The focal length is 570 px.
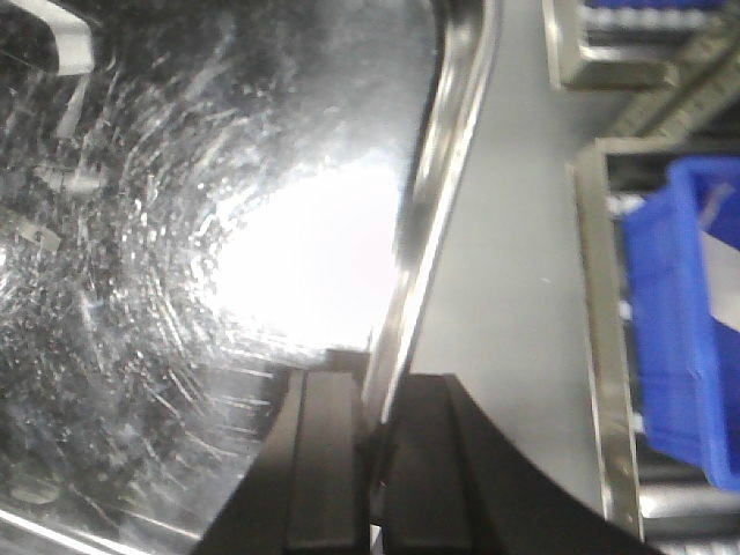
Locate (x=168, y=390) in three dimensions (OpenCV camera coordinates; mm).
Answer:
(-66, 43, 188)

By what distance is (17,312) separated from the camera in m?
0.196

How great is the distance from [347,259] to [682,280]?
66.8cm

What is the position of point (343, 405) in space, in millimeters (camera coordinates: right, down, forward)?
(-5, 27, 103)

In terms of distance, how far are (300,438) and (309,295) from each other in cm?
9.5

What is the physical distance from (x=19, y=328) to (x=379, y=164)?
13.4 centimetres

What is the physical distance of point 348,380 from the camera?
0.365 ft

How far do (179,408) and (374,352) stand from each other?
78 millimetres

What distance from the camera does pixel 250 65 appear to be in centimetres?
19.3

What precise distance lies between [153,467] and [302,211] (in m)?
0.098

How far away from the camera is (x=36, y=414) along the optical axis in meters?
0.194

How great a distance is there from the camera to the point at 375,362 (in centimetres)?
12.2

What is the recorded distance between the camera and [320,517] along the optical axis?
7.7 centimetres

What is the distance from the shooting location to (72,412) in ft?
0.634

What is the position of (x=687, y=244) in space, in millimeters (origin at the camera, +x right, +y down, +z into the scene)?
(391, -16, 710)

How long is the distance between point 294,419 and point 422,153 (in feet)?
0.345

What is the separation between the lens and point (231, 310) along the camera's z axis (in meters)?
0.186

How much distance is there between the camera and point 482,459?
83mm
